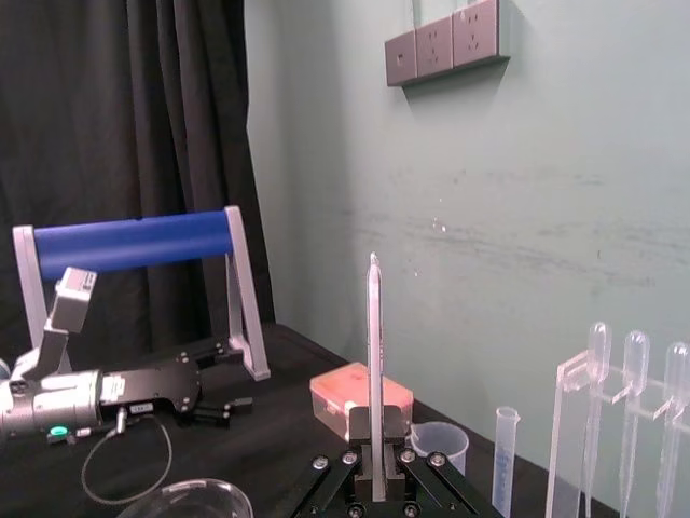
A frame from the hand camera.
Looking through the camera, the spot at pixel (101, 137) is about 1112 mm away.
From the lens, the spot at pixel (138, 389) is about 439 mm away.
The distance from the camera to the spot at pixel (498, 399) is 830 mm.
The estimated depth of the spot at pixel (292, 69) from the camera is 1201 mm.
